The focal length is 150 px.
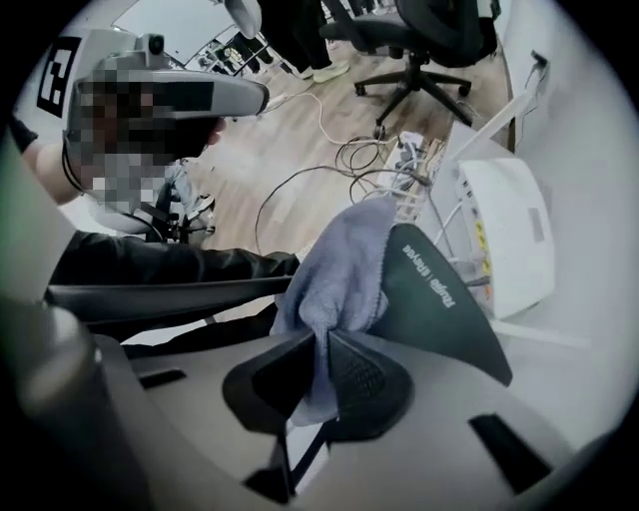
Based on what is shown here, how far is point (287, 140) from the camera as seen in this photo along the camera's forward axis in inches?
33.00

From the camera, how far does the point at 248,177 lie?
0.958 m

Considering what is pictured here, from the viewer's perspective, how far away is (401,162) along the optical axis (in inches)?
15.11

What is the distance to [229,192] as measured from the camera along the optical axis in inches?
40.99

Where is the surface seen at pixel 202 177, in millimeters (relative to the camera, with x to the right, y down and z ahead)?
(-1391, -904, 1347)

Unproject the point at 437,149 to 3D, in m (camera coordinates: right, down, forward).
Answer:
(0.302, -0.280, 0.290)

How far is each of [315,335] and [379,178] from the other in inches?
18.99

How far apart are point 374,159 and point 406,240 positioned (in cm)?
63.9

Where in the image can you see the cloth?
[335, 268]

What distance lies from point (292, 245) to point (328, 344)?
671mm

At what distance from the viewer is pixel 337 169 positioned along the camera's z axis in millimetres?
662

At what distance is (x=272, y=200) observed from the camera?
826mm

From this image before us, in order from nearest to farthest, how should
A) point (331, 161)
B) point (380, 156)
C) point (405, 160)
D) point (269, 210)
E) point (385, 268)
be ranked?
point (385, 268), point (405, 160), point (380, 156), point (331, 161), point (269, 210)

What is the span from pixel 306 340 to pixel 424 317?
0.350ft

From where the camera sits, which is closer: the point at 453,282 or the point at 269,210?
the point at 453,282

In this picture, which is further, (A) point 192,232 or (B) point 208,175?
(B) point 208,175

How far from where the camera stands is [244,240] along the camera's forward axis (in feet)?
2.938

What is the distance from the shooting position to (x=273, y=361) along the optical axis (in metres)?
0.062
